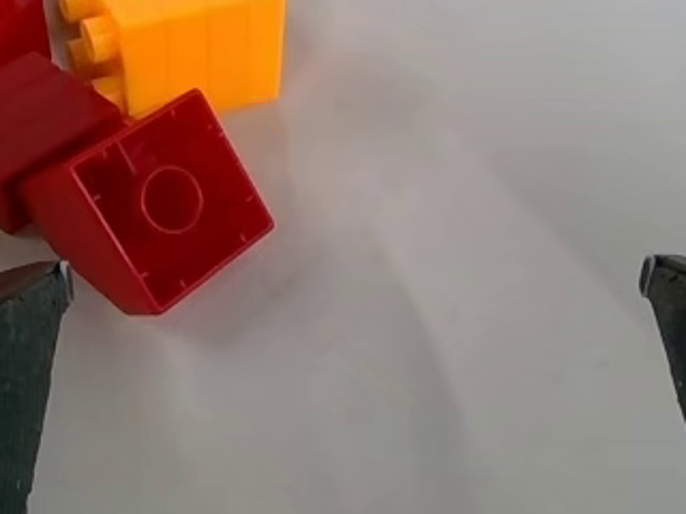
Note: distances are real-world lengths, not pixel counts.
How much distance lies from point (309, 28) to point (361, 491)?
122 mm

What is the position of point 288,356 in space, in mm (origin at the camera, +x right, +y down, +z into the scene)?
(-10, 18, 155)

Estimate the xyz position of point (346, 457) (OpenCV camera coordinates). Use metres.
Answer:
(0.000, 0.034, 0.144)

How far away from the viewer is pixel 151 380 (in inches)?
5.81

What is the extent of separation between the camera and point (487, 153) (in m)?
0.194

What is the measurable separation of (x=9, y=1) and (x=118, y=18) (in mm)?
27

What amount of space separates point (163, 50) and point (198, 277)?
0.160ft

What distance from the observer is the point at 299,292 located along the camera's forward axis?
0.163 metres

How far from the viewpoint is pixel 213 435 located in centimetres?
14.3

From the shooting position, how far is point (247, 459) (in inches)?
5.55

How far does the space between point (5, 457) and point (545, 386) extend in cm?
10.3

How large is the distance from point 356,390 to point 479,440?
0.023m

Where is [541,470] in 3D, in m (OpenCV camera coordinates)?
(0.034, 0.036, 0.146)

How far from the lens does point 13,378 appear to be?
8.4 cm

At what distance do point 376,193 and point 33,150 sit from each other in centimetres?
7.1

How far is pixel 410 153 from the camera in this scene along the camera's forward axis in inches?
7.52

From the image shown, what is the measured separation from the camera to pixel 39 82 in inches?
6.29

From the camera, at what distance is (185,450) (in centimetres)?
14.0
